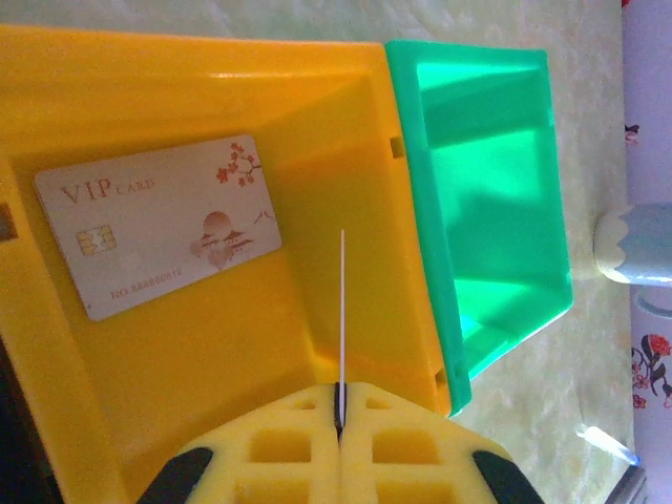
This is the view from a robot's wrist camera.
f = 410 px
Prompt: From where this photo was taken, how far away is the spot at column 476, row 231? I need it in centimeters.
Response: 25.9 cm.

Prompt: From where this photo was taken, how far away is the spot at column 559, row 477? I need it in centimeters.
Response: 41.6 cm.

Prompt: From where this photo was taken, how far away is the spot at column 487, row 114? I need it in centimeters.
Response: 23.2 cm.

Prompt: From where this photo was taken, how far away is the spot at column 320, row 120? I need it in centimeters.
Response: 15.5 cm.

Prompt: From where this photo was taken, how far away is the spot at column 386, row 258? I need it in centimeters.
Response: 15.7 cm.

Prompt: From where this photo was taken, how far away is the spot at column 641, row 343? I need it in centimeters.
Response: 58.0 cm.

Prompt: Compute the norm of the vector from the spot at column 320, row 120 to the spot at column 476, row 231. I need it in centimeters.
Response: 14.5 cm.

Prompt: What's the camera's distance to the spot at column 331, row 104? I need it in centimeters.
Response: 14.7 cm.

